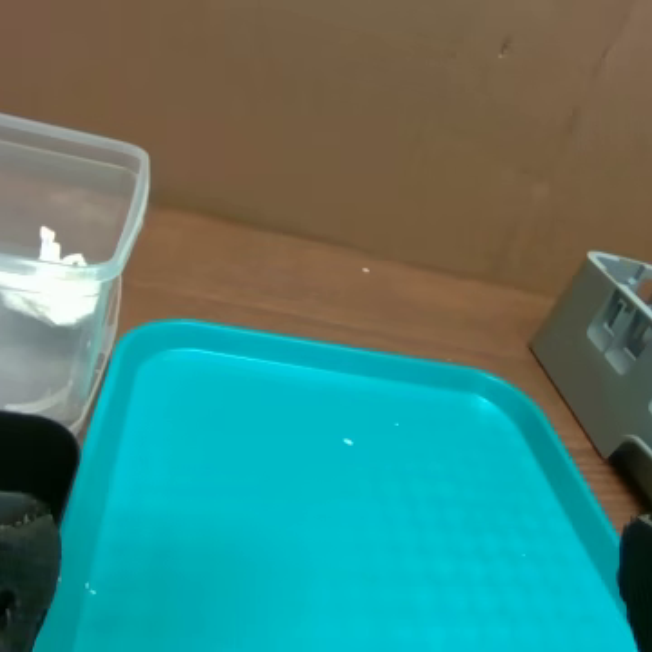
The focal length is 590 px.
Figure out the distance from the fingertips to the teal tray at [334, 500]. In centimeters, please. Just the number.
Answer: 23.7
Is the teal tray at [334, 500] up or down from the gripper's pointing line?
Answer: down
